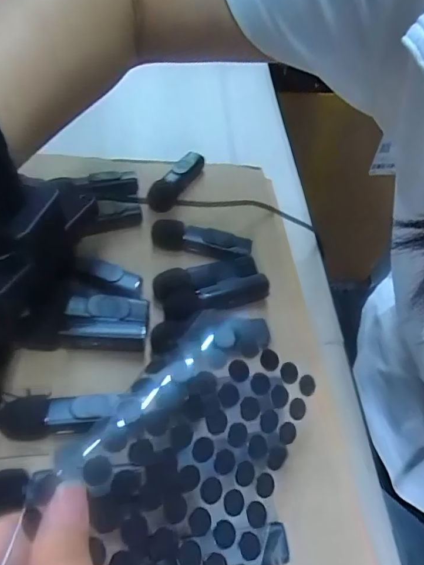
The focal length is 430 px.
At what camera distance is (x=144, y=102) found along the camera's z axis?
13.12 inches

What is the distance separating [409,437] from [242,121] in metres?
0.313

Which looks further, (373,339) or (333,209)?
(333,209)

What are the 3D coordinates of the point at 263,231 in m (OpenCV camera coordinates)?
(0.038, -0.038, 0.316)

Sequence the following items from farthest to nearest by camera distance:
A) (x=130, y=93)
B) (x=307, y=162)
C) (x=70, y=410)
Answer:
(x=307, y=162) → (x=130, y=93) → (x=70, y=410)

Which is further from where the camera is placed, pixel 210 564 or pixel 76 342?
pixel 76 342

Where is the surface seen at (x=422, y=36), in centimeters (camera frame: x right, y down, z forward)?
(7.7, -9.1, 15.8)

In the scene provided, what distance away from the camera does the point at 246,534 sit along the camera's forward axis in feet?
0.554

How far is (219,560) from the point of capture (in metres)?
0.160

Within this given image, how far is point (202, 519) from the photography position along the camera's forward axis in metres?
0.163

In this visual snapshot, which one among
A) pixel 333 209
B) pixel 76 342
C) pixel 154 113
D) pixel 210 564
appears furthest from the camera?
pixel 333 209

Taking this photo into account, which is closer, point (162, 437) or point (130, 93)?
point (162, 437)

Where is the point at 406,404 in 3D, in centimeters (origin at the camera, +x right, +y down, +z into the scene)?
(16.1, 10.0, 35.1)

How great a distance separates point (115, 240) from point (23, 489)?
15.5 centimetres

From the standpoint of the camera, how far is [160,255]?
10.98 inches

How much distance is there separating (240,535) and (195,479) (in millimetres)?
29

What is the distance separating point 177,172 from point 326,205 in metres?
0.760

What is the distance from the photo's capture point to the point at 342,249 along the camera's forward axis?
1.126 meters

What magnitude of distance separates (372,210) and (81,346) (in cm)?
99.2

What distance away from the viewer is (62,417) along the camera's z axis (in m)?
0.195

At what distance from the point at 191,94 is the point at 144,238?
0.135m

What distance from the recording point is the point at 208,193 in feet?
1.161

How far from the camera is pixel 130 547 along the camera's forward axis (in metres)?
0.149
